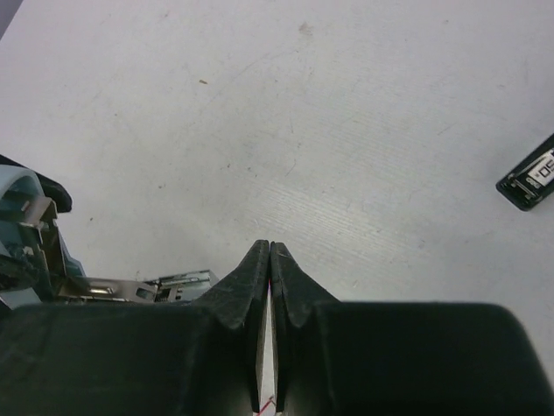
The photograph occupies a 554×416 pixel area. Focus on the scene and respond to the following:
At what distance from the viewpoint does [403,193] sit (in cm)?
30.7

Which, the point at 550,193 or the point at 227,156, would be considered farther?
the point at 227,156

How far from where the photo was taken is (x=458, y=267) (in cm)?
28.2

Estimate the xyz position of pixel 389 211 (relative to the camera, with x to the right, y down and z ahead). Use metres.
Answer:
(0.100, 0.003, 0.307)

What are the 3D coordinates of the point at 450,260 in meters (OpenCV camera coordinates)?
(0.144, 0.043, 0.284)

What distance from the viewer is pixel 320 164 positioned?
0.34 metres

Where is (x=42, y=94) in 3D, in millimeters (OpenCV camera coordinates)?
(-330, -160, 477)

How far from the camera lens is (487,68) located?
30.8 cm

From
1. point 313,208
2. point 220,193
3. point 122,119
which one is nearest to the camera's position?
point 313,208

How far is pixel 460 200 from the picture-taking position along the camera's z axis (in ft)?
0.96

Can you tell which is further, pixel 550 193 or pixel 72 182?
pixel 72 182

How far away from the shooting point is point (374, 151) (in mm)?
323

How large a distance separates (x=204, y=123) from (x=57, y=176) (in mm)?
212

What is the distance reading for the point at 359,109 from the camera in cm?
33.6

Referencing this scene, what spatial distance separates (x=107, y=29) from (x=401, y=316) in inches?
22.08

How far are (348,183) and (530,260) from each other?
157mm

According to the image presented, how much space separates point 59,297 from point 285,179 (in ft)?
0.77

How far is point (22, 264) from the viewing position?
0.388ft

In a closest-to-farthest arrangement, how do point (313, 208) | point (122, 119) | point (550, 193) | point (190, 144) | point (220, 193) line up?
point (550, 193)
point (313, 208)
point (220, 193)
point (190, 144)
point (122, 119)

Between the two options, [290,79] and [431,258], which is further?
[290,79]

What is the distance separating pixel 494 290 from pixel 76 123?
500 mm

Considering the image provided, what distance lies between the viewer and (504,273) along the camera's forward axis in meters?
0.27

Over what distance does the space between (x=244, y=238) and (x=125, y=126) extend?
21.6 cm
